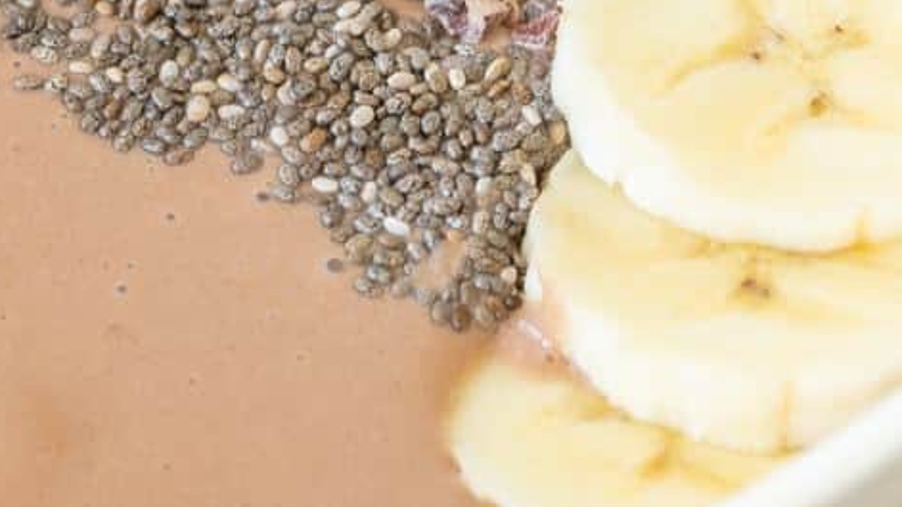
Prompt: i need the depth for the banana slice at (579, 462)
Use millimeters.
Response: approximately 334 mm

